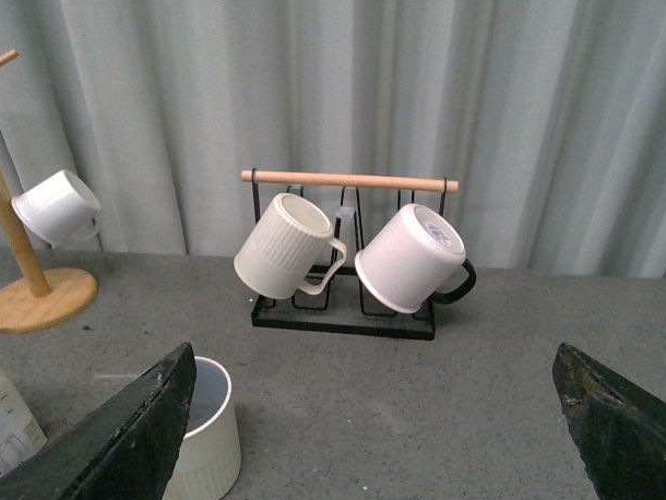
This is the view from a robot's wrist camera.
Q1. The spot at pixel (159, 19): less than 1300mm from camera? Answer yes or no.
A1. yes

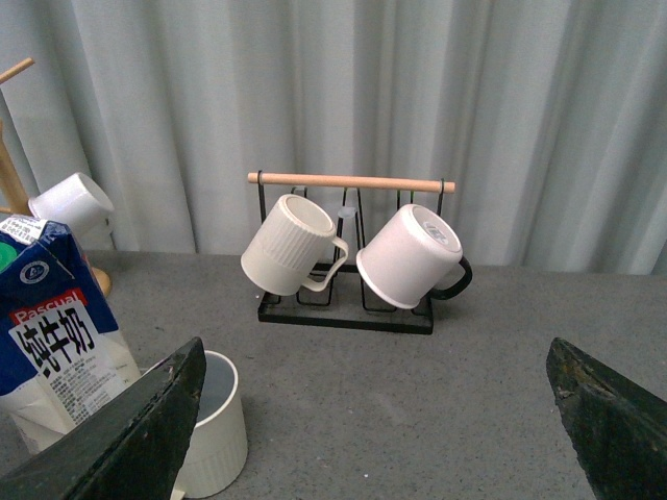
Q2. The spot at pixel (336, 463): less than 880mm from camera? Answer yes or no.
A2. yes

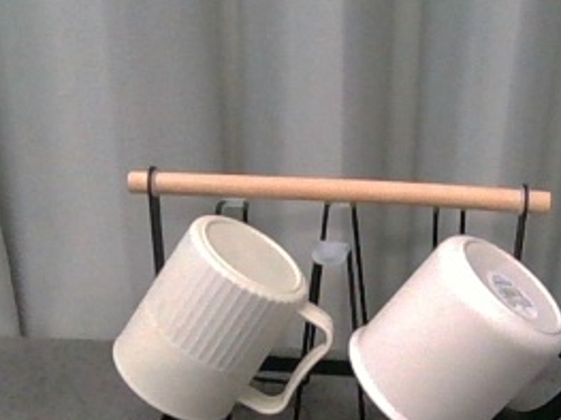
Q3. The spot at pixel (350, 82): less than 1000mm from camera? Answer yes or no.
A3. yes

